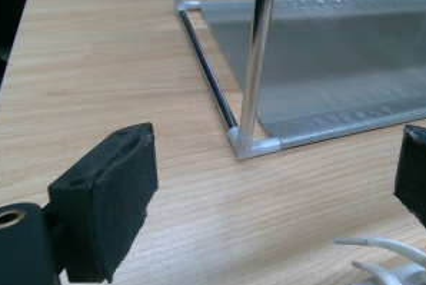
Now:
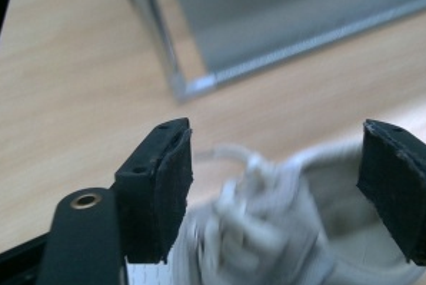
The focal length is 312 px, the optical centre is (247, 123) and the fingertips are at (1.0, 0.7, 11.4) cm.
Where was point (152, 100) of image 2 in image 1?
[207, 150]
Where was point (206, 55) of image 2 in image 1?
[263, 114]
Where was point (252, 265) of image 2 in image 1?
out of view
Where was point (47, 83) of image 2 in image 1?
[79, 108]
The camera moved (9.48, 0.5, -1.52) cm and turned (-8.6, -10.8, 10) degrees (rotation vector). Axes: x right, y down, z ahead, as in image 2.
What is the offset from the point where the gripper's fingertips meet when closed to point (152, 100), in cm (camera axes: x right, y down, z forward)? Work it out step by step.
Match in image 1: (207, 150)
Lens distortion: small
Without the rotation = (207, 150) rotated by (8.6, 10.8, -10) degrees = (267, 105)
Disparity in x = 267 − 152 = 115 px
Pixels from centre = 267 − 247 = 20 px
Depth = (focal length × move right − pixels from centre × move ahead) / disparity = (312 × 9.48 − 20 × (-1.52)) / 115 = (2957.76 − (-30.4)) / 115 = 2988.16 / 115 = 26.0 cm
Right of the camera = (x − centre x) × depth / focal length = (152 − 247) × 26.0 / 312 = -7.9 cm
Down from the camera = (y − centre y) × depth / focal length = (100 − 123) × 26.0 / 312 = -1.9 cm
From the fingertips = (right, down, depth) − fingertips = (-7.9, -1.9, 26.0) − (1.0, 0.7, 11.4) = (-8.9, -2.6, 14.6) cm
Is that point where the fingertips would close? no
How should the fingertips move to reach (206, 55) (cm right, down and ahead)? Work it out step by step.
Match in image 1: (263, 114)
Lens distortion: small
Without the rotation = (263, 114) rotated by (8.6, 10.8, -10) degrees = (318, 58)
Disparity in x = 318 − 206 = 112 px
Pixels from centre = 318 − 247 = 71 px
Depth = (focal length × move right − pixels from centre × move ahead) / disparity = (312 × 9.48 − 71 × (-1.52)) / 112 = (2957.76 − (-107.92)) / 112 = 3065.68 / 112 = 27.4 cm
Right of the camera = (x − centre x) × depth / focal length = (206 − 247) × 27.4 / 312 = -3.6 cm
Down from the camera = (y − centre y) × depth / focal length = (55 − 123) × 27.4 / 312 = -6.0 cm
From the fingertips = (right, down, depth) − fingertips = (-3.6, -6.0, 27.4) − (1.0, 0.7, 11.4) = (-4.6, -6.7, 16.0) cm
Is that point where the fingertips would close? no
